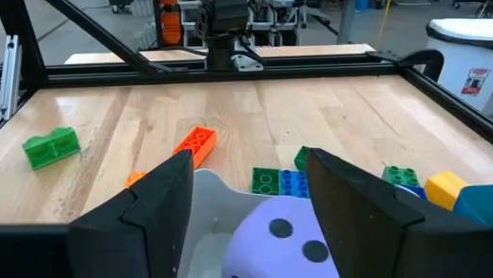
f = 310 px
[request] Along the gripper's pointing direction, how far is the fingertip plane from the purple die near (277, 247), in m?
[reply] 0.063 m more.
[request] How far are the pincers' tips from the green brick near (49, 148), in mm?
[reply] The gap is 374 mm.
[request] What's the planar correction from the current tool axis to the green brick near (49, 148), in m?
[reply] Move 0.233 m left and 0.135 m down.
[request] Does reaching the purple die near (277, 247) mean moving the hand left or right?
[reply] Pretty sure it's right.
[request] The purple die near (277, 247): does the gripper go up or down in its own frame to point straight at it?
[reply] Go down.
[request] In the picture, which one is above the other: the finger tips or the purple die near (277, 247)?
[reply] In the picture, the finger tips are above the purple die near (277, 247).
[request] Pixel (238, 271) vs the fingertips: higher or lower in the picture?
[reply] In the picture, pixel (238, 271) appears lower than the fingertips.
